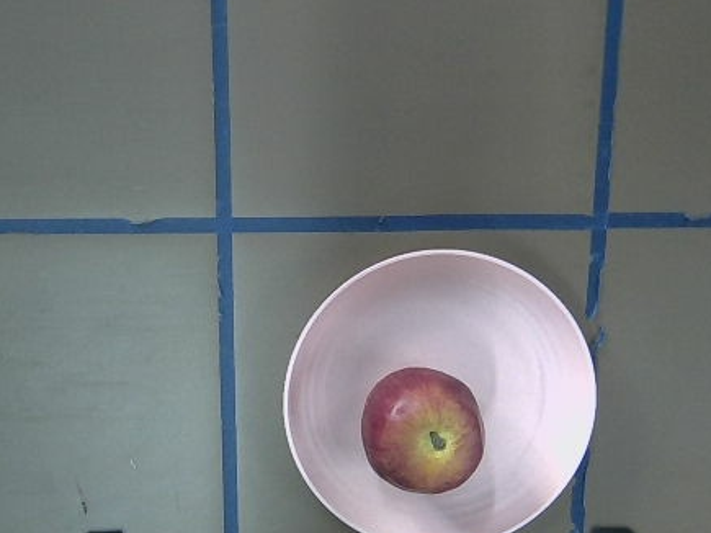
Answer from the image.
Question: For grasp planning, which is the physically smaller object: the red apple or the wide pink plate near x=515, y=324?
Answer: red apple

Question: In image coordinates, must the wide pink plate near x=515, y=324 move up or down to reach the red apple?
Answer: down

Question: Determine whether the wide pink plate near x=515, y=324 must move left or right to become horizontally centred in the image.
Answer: left

